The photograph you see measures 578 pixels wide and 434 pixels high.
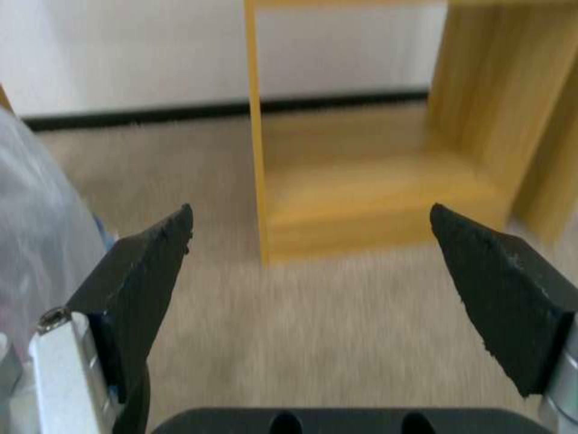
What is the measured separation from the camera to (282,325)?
578mm

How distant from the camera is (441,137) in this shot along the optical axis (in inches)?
33.06

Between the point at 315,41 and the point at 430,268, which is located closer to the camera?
the point at 430,268

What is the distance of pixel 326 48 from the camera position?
109.9 centimetres

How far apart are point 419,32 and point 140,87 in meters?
1.058

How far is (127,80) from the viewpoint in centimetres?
105.5

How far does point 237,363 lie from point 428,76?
1.123 m

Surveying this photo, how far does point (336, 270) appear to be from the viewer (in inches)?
25.90

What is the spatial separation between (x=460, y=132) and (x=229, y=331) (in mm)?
729

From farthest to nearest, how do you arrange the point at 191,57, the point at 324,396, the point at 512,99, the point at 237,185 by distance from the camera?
the point at 191,57 → the point at 237,185 → the point at 512,99 → the point at 324,396

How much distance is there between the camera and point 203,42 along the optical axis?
1.042 m

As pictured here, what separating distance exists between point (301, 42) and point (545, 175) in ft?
2.619

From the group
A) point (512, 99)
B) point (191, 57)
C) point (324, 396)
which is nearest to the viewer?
point (324, 396)

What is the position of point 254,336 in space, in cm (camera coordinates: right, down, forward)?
(-6.7, 17.5, 56.5)

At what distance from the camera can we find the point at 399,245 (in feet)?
2.293

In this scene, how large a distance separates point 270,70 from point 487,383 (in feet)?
3.205

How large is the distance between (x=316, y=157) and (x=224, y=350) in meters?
0.428

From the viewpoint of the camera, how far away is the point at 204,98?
113.7 cm

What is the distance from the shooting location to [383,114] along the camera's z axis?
0.924m

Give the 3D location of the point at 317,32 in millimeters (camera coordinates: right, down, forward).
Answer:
(102, -503, 1070)

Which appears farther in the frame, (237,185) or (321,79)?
(321,79)

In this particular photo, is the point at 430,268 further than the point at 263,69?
No

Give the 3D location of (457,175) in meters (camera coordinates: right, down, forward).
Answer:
(0.416, -0.075, 0.719)
